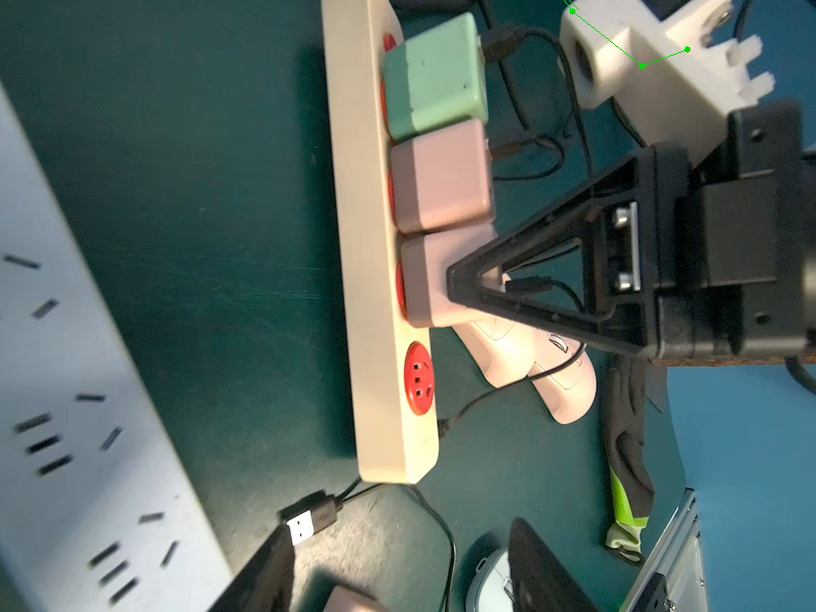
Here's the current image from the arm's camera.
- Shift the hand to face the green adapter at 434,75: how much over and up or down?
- Needs 1.4 cm to the right and 11.4 cm up to point at the green adapter at 434,75.
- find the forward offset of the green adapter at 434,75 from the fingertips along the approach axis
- Around 12.1 cm forward.
